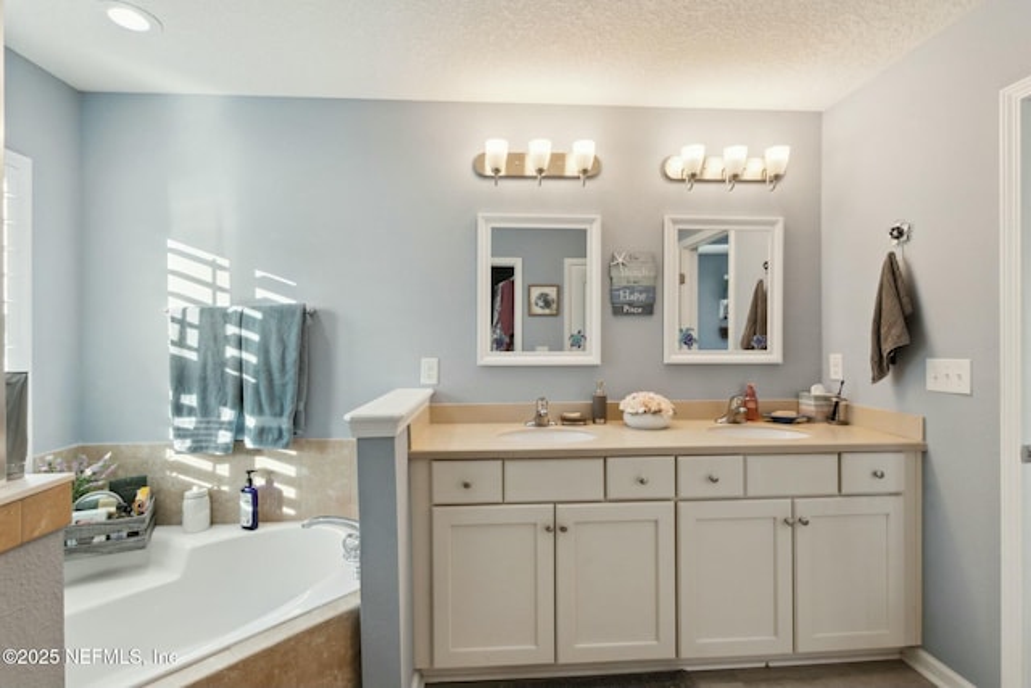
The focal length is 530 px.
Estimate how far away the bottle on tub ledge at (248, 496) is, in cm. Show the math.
Endpoints: (249, 469), (249, 530)
Actual size ~ 27.4 cm
Size in the image = 530 - 469 = 61 px
Distance from the camera = focal length * actual size / size in the image = 530 * 27.4 / 61 = 238.1 cm
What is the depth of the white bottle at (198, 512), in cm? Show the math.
Endpoints: (196, 485), (196, 532)
Actual size ~ 21.1 cm
Size in the image = 532 - 485 = 47 px
Distance from the camera = focal length * actual size / size in the image = 530 * 21.1 / 47 = 237.9 cm
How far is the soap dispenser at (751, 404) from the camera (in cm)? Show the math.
Endpoints: (749, 383), (753, 421)
Actual size ~ 17.8 cm
Size in the image = sqrt((753 - 749)**2 + (421 - 383)**2) = 38 px
Distance from the camera = focal length * actual size / size in the image = 530 * 17.8 / 38 = 248.3 cm
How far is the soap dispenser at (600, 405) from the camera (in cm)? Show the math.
Endpoints: (599, 381), (599, 423)
Actual size ~ 19.9 cm
Size in the image = 423 - 381 = 42 px
Distance from the camera = focal length * actual size / size in the image = 530 * 19.9 / 42 = 251.1 cm
